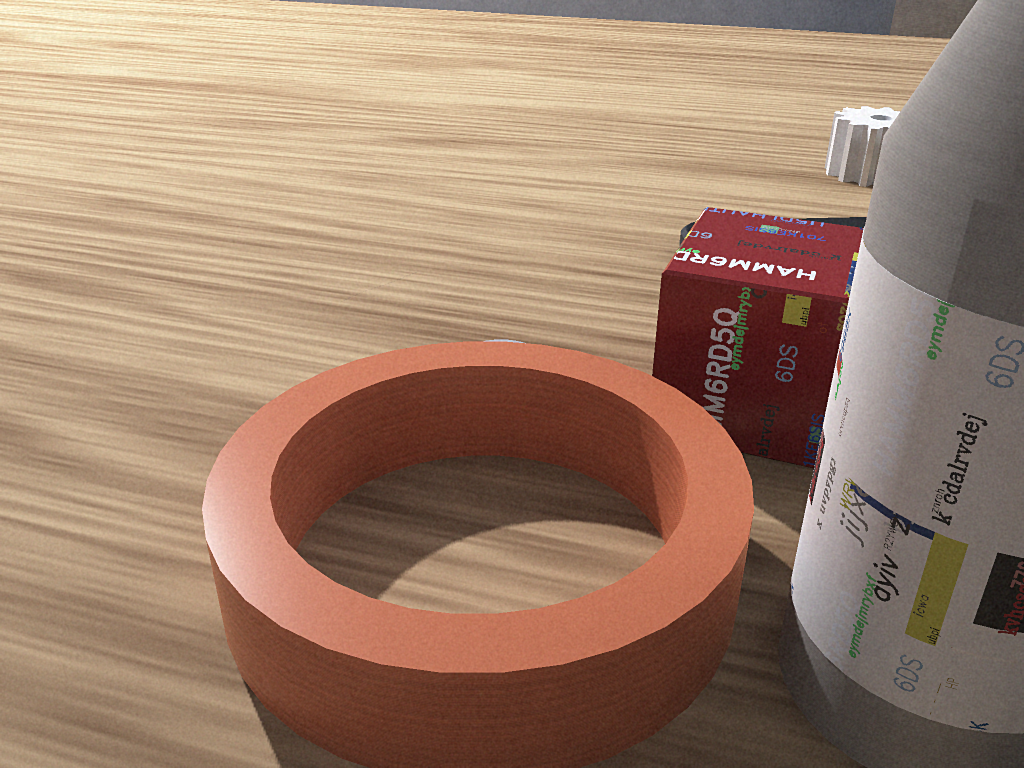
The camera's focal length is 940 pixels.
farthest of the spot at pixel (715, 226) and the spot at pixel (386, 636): the spot at pixel (715, 226)
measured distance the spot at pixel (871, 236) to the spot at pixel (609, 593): 0.06 metres
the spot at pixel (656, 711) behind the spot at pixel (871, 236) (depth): 0.03 metres
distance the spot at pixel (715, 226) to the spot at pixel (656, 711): 0.12 metres
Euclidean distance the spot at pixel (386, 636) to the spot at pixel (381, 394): 0.07 metres
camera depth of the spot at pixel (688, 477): 0.17 metres
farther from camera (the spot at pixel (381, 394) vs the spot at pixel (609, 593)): the spot at pixel (381, 394)
